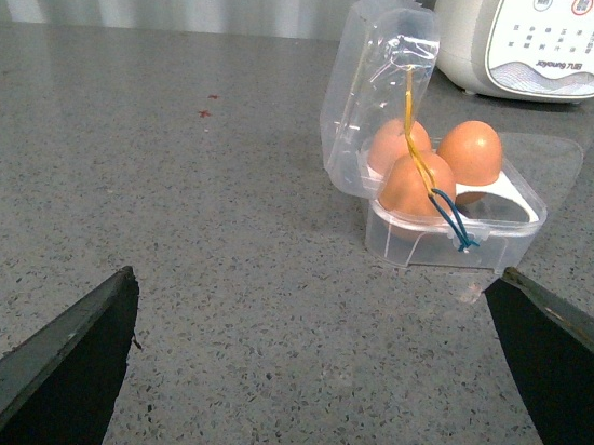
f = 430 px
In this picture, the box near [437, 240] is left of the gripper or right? Right.
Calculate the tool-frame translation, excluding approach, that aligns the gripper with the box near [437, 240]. Right: 8 centimeters; down: 7 centimeters.
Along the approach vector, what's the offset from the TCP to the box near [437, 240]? 12 centimeters.
